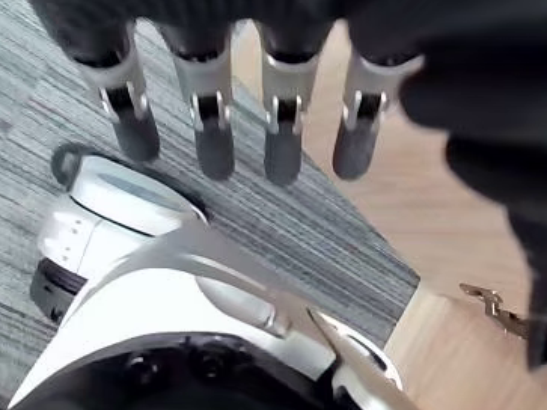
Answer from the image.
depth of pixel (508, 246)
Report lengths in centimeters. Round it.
41 cm

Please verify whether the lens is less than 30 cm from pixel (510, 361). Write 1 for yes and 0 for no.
0

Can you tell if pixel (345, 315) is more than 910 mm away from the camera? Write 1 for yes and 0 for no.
0

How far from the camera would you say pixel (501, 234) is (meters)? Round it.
0.40 m

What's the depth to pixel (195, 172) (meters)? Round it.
0.61 m

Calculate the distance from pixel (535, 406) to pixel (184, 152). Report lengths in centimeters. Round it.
64 cm

